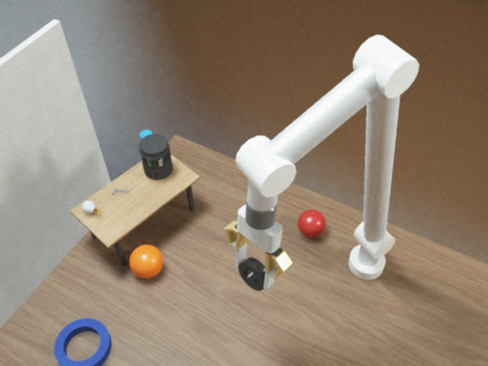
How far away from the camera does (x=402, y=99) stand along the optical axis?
256.4 centimetres

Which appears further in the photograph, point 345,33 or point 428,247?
point 345,33

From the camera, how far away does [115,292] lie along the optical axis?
122.7 centimetres

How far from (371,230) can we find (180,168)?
48.3cm

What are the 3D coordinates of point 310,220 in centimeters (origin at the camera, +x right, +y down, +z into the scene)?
(15.9, 9.0, 127.3)

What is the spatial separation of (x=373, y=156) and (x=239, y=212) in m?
0.244

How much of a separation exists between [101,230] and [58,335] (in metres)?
0.236

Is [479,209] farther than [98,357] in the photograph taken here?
Yes

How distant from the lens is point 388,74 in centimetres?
71.5

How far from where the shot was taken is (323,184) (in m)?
2.232

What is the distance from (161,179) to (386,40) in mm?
689

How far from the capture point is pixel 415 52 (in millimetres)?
2797

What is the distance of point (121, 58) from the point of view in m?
2.796

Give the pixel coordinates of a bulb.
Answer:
[90, 207]

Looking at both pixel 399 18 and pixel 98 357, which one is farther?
pixel 399 18

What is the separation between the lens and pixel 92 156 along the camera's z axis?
1.844 m

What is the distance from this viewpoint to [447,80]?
2.649 metres

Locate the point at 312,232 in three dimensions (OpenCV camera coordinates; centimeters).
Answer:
(16.3, 11.7, 127.6)
